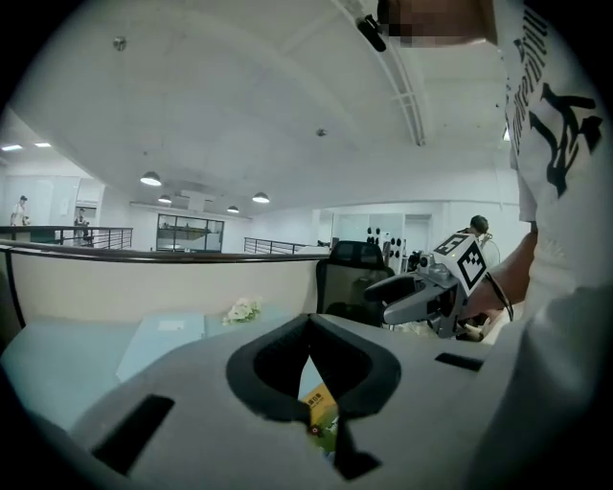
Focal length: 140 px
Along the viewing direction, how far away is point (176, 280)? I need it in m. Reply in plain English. Maybe 0.44 meters.
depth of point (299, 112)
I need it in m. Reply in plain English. 2.24 meters or so.
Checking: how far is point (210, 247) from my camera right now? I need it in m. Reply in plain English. 5.66 meters.
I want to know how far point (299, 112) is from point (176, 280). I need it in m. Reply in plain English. Around 3.26 meters.
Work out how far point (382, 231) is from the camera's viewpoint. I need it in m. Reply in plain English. Depth: 4.59 meters.
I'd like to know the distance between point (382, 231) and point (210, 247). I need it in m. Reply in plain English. approx 6.91 meters
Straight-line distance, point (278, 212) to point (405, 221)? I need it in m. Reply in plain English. The distance is about 4.67 meters.
